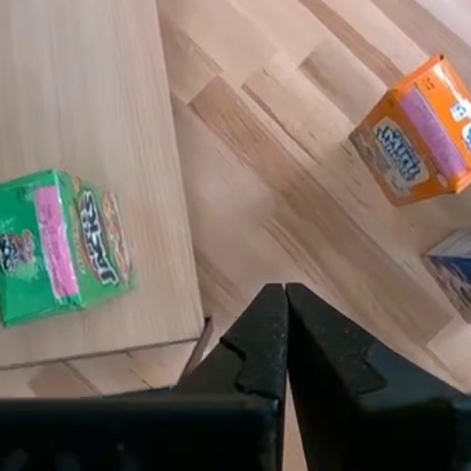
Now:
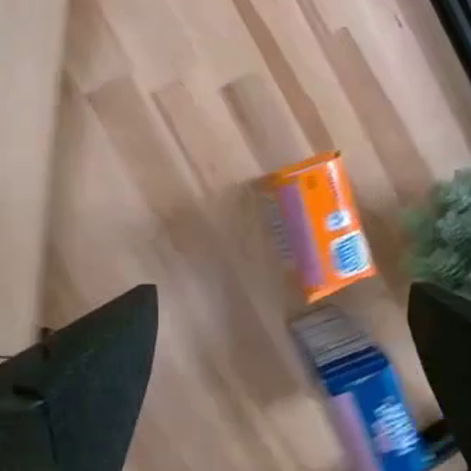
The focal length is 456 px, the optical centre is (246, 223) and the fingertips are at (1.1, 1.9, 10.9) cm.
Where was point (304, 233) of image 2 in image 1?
[434, 129]
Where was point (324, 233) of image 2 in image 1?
[453, 124]
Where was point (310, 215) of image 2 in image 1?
[435, 111]
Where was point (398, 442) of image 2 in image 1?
out of view
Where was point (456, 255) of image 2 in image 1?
out of view
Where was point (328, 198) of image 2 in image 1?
[447, 93]
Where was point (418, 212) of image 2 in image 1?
out of view
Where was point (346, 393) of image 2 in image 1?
out of view
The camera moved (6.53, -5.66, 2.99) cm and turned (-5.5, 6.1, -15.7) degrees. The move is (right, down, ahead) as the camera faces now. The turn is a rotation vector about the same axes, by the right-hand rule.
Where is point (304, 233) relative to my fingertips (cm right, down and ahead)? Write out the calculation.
Match in image 1: (434, 129)
Lens distortion: small
Corrected for the turn = (434, 129) rotated by (5.5, -6.1, 15.7) degrees = (406, 135)
Parallax in x = 406 - 304 = 102 px
Pixels from centre = 406 - 246 = 160 px
Depth = (focal length * move right - pixels from centre * move ahead) / parallax = (456 * 6.53 - 160 * 2.99) / 102 = (2977.68 - 478.4) / 102 = 2499.28 / 102 = 24.5 cm
Right of the camera = (x - centre x) * depth / focal length = (304 - 246) * 24.5 / 456 = 3.1 cm
Down from the camera = (y - centre y) * depth / focal length = (233 - 223) * 24.5 / 456 = 0.5 cm
From the fingertips = (right, down, depth) - fingertips = (3.1, 0.5, 24.5) - (1.1, 1.9, 10.9) = (2.0, -1.4, 13.6) cm
Between the fingers? no
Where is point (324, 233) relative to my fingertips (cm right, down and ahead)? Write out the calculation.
Match in image 1: (453, 124)
Lens distortion: small
Corrected for the turn = (453, 124) rotated by (5.5, -6.1, 15.7) degrees = (425, 136)
Parallax in x = 425 - 324 = 101 px
Pixels from centre = 425 - 246 = 179 px
Depth = (focal length * move right - pixels from centre * move ahead) / parallax = (456 * 6.53 - 179 * 2.99) / 101 = (2977.68 - 535.21) / 101 = 2442.47 / 101 = 24.2 cm
Right of the camera = (x - centre x) * depth / focal length = (324 - 246) * 24.2 / 456 = 4.1 cm
Down from the camera = (y - centre y) * depth / focal length = (233 - 223) * 24.2 / 456 = 0.5 cm
From the fingertips = (right, down, depth) - fingertips = (4.1, 0.5, 24.2) - (1.1, 1.9, 10.9) = (3.0, -1.4, 13.3) cm
Between the fingers? no
